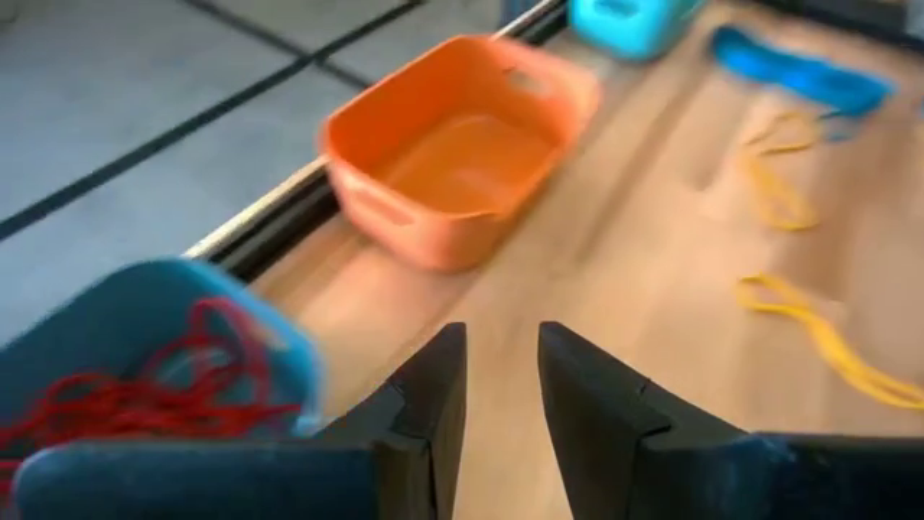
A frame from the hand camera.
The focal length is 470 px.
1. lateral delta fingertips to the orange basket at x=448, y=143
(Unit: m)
0.023 left
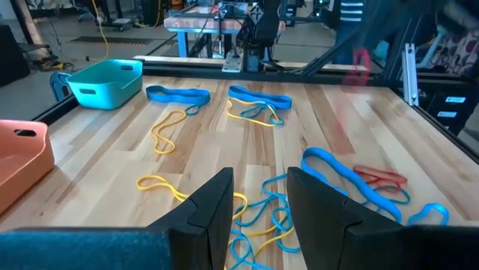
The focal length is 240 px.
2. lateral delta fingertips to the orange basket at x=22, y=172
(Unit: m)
0.273 left
